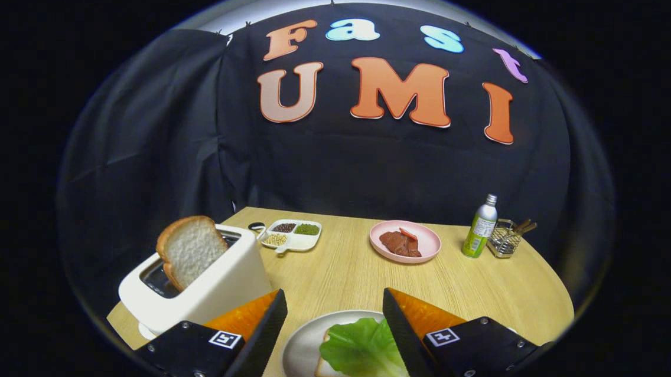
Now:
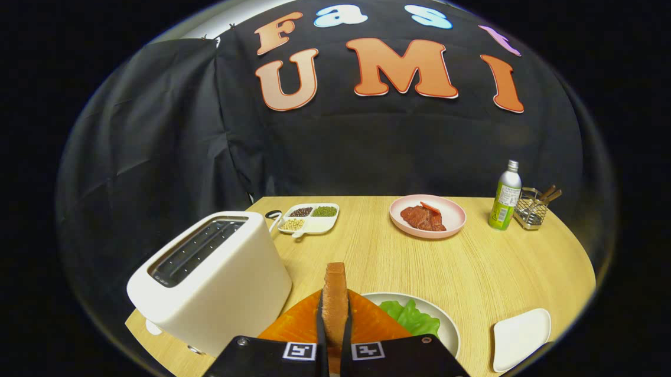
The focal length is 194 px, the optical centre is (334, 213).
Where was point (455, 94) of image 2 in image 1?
[447, 123]
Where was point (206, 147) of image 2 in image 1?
[196, 148]
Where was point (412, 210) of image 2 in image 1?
[391, 236]
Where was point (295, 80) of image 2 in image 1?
[295, 93]
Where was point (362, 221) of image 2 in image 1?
[343, 242]
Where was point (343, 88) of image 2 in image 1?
[340, 107]
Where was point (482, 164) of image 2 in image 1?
[463, 194]
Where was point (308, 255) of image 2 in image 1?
[289, 270]
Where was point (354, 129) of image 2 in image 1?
[344, 149]
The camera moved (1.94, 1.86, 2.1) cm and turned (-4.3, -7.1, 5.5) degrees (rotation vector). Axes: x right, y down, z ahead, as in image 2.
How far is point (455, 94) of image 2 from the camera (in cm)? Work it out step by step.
Match in image 1: (447, 123)
Lens distortion: too large to triangulate
Depth ≈ 42.6 cm
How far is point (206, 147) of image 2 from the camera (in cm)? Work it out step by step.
Match in image 1: (196, 148)
Lens distortion: too large to triangulate
Depth ≈ 69.2 cm
